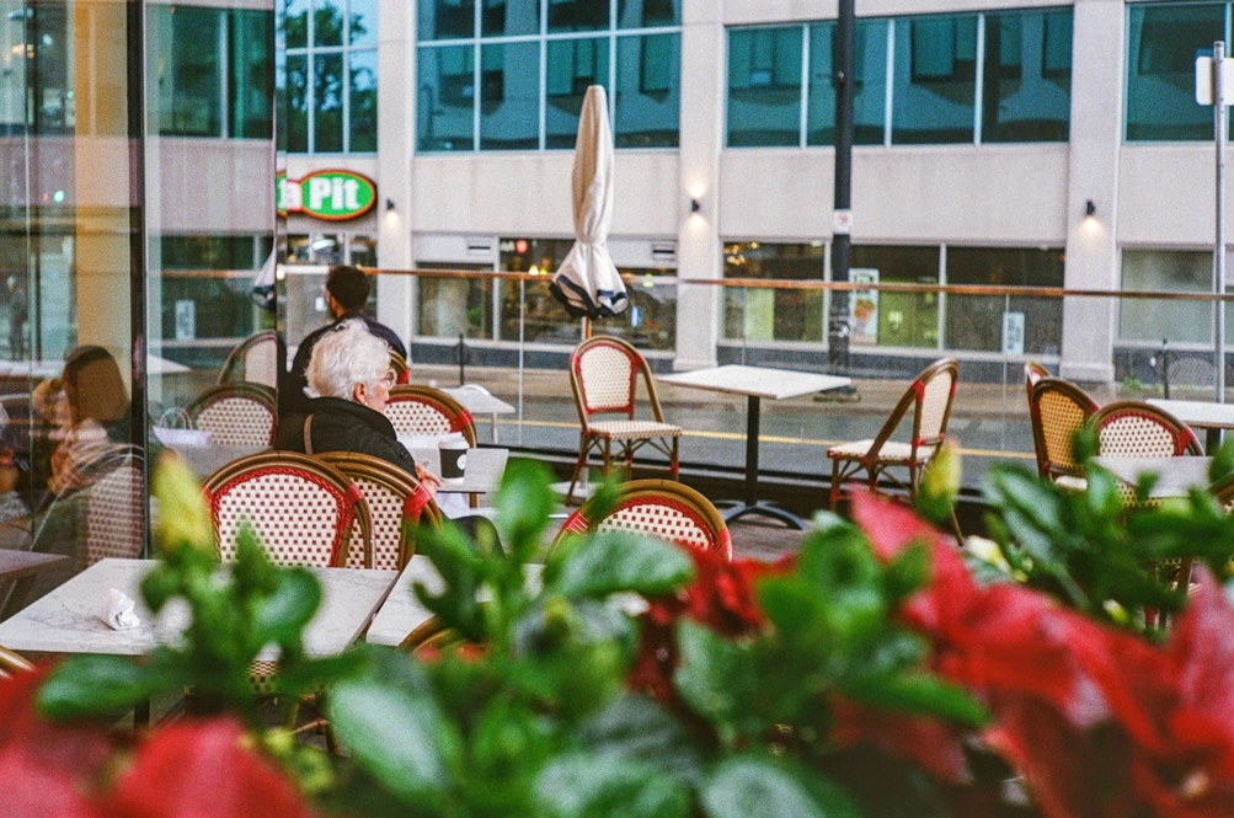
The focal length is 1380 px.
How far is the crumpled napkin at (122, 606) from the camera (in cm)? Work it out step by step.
Edge pixels: (117, 589), (117, 630)
Actual span ≈ 7.5 cm
Span in the image = 630 - 589 = 41 px
Distance = focal length * actual span / span in the image = 1380 * 7.5 / 41 = 252.4 cm
